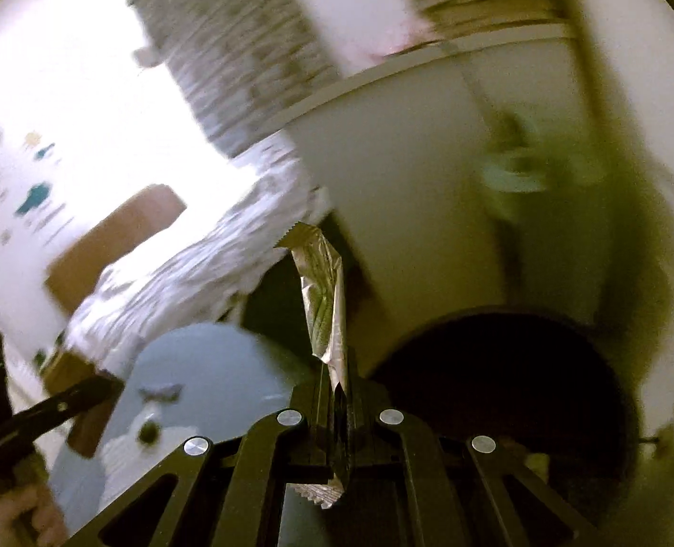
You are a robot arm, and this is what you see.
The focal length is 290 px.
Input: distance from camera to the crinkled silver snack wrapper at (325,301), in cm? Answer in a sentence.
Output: The crinkled silver snack wrapper at (325,301) appears at a camera distance of 11.2 cm.
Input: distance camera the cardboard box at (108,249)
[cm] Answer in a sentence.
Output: Looking through the camera, the cardboard box at (108,249) is about 198.1 cm away.
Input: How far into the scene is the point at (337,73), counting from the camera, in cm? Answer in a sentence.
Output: The camera is separated from the point at (337,73) by 144.4 cm.
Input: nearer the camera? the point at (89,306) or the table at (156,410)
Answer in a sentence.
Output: Measured from the camera, the closer of the point at (89,306) and the table at (156,410) is the table at (156,410).
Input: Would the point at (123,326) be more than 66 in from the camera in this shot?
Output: No
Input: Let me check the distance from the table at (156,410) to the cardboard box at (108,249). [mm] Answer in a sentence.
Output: The vector from the table at (156,410) to the cardboard box at (108,249) has a length of 2452 mm.
